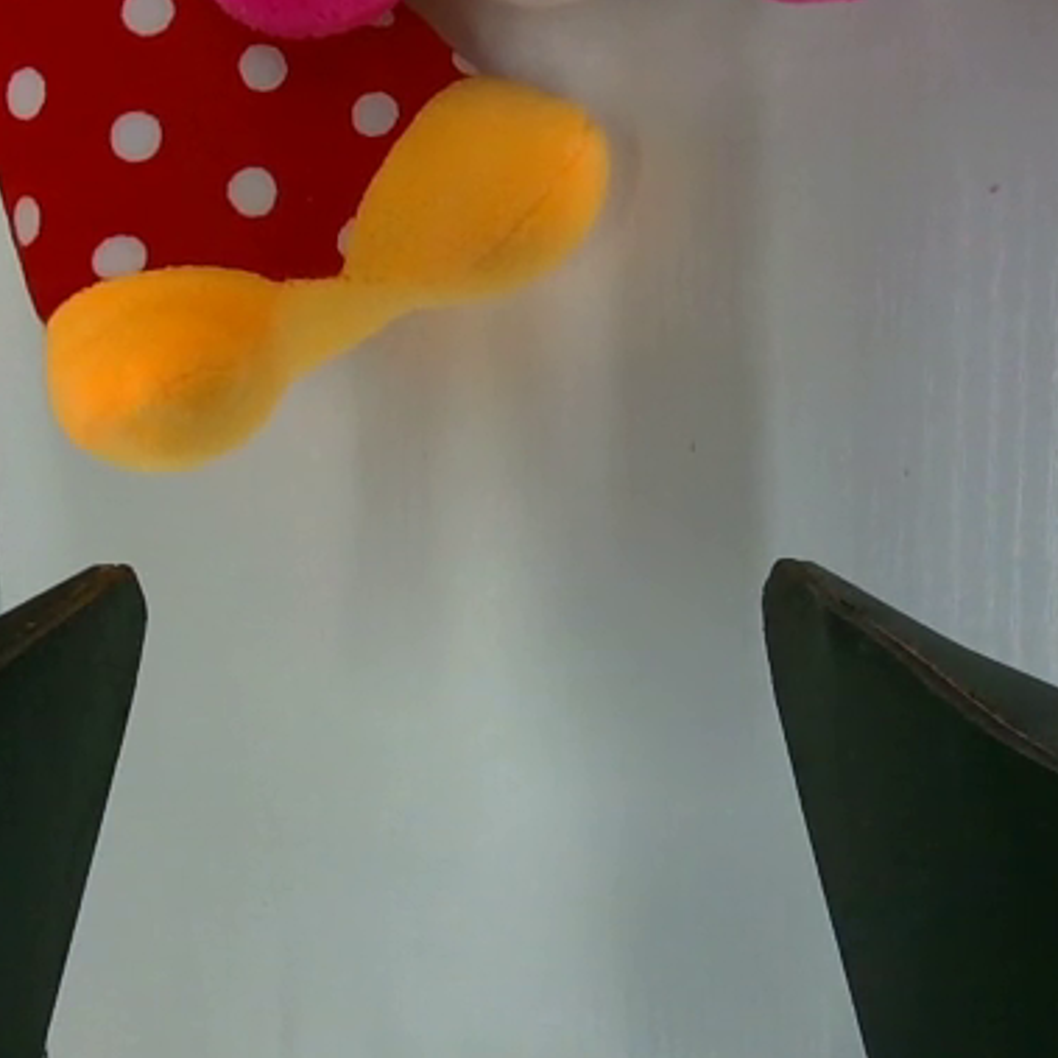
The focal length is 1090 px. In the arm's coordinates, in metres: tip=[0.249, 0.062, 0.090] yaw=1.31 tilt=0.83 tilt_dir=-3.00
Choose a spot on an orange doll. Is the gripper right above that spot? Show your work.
Orange doll: at (205, 118)
Where the gripper would land: (604, 504)
Offset right in the picture ≈ -0.047 m
Offset up in the picture ≈ 0.069 m
Picture right, in the arm's axes = (cos(yaw), sin(yaw)) = (cos(1.31), sin(1.31)) = (0.258, 0.966)
Picture up, in the arm's axes = (-sin(yaw), cos(yaw)) = (-0.966, 0.258)
Move = offset right · picture right + offset up · picture up = -0.047 · (0.258, 0.966) + 0.069 · (-0.966, 0.258) = (-0.079, -0.028) m
Target = tip + move = (0.249, 0.062) + (-0.079, -0.028) = (0.170, 0.034) m
Length of the move = √((-0.079)² + (-0.028)²) = 0.084 m
Lined up (within 0.02 m)? 0.084 ≥ 0.02, so no
